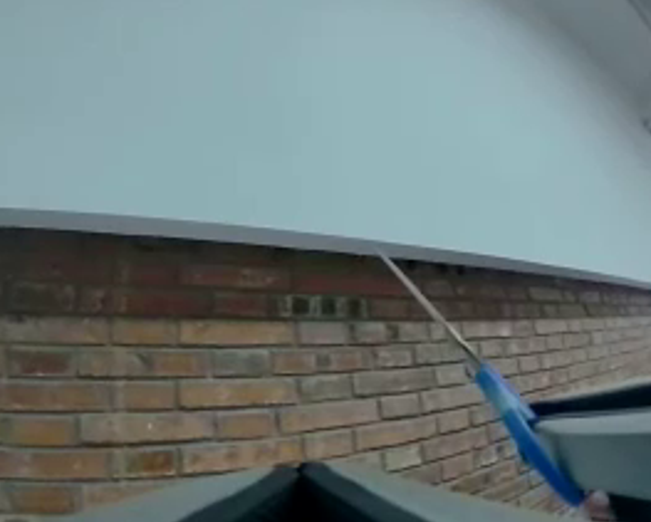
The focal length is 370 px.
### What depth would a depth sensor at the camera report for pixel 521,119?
127.8 centimeters.

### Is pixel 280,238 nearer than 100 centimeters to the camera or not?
Yes.

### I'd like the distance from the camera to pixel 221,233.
64.2 centimeters.

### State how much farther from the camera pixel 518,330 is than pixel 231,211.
52.0 centimeters.

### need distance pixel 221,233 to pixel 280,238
11.1 centimeters.

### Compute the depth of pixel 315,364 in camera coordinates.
76.2 centimeters.

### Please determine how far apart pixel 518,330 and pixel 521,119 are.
76.7 centimeters.

